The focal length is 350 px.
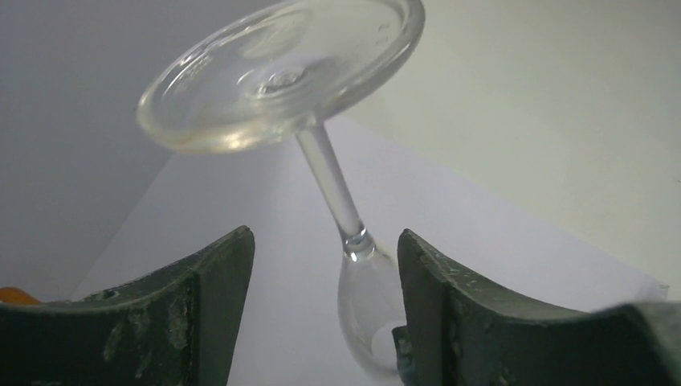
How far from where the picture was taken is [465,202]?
2.312 feet

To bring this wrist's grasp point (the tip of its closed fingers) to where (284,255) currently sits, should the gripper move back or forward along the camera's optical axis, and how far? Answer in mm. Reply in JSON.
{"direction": "forward", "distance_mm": 518}

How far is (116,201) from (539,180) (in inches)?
34.77

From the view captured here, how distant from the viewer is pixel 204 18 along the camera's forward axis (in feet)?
2.17

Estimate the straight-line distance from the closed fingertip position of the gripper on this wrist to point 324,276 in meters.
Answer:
0.52

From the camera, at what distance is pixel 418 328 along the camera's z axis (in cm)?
11.4

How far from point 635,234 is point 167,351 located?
924mm

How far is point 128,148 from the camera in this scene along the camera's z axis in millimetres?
643

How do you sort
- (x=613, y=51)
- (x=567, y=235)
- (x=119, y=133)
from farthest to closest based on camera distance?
1. (x=613, y=51)
2. (x=567, y=235)
3. (x=119, y=133)

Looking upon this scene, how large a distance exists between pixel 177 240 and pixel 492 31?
0.91 meters

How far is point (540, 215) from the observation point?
0.73 m

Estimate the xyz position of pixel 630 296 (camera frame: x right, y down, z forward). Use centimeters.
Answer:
(54.9, 19.0, 64.5)

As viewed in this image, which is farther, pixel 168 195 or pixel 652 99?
pixel 652 99

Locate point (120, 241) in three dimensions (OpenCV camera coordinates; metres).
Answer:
(-0.443, 0.094, 0.697)

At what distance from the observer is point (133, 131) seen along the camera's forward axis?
635 millimetres

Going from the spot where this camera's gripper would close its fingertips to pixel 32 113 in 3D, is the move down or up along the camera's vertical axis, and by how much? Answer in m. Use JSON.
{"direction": "up", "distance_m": 0.131}

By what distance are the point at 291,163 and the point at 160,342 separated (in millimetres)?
664

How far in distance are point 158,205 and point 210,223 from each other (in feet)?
0.40

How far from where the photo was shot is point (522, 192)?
29.59 inches

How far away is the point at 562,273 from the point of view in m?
0.66

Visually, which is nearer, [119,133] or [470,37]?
[119,133]

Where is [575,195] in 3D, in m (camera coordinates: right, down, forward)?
(0.515, 0.000, 0.750)

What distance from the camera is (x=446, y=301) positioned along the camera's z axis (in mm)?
85

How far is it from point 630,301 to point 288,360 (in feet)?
2.11

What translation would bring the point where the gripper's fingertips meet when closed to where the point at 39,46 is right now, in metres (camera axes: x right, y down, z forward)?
(-0.386, -0.212, 0.299)

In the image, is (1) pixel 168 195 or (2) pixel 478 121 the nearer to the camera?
(1) pixel 168 195

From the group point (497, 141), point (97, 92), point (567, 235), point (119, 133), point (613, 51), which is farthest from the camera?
point (613, 51)
